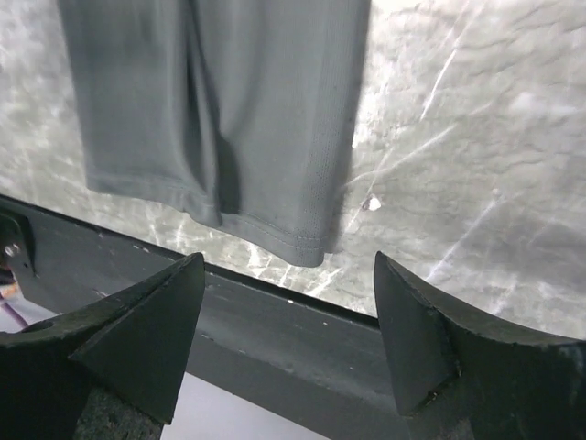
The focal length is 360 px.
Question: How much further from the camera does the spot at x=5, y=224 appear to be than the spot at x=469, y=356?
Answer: about 29.7 centimetres

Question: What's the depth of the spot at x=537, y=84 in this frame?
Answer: about 14.3 centimetres

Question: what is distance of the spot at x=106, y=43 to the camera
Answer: about 23.1 centimetres

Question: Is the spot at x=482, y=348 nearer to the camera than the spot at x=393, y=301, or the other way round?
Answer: the spot at x=482, y=348

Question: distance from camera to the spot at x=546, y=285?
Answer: about 16.9 centimetres

